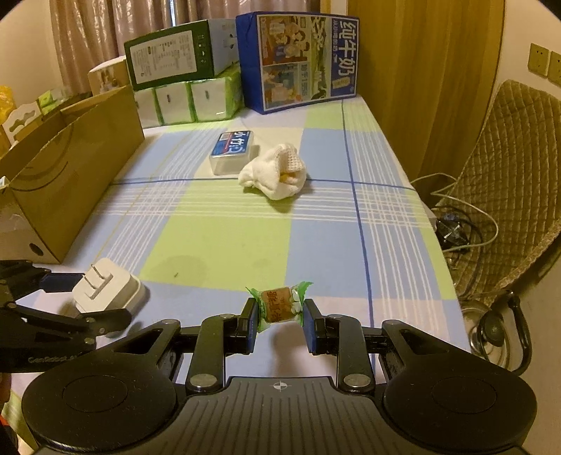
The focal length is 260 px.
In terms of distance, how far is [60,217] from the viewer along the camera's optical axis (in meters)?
0.245

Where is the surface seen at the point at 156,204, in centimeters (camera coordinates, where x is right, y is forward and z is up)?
(-16.3, 31.8, 4.9)

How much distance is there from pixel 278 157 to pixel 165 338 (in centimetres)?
24.2

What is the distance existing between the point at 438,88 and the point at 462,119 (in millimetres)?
148

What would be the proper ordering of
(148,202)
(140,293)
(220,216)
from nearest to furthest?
(140,293), (220,216), (148,202)

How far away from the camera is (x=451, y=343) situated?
175 millimetres

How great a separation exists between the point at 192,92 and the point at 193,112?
47 mm

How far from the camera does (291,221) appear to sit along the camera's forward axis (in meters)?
0.284

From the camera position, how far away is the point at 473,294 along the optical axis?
1.804 ft

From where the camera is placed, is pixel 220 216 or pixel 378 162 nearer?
pixel 220 216

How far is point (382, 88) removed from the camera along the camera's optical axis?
1.971 feet

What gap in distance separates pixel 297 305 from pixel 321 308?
3.00 inches

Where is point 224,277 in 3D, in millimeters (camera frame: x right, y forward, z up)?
(-51, 236, -33)

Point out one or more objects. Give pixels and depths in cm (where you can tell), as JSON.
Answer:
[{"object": "green-wrapped candy", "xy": [279, 303], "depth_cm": 14.0}, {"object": "blue carton", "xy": [301, 59], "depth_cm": 45.4}, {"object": "green box", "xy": [168, 56], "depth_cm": 38.9}, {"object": "quilted chair", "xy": [508, 195]}]

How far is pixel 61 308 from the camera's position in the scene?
0.665 feet

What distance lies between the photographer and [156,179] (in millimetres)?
359

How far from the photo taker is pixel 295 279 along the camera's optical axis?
232 mm

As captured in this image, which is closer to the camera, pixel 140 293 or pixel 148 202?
pixel 140 293
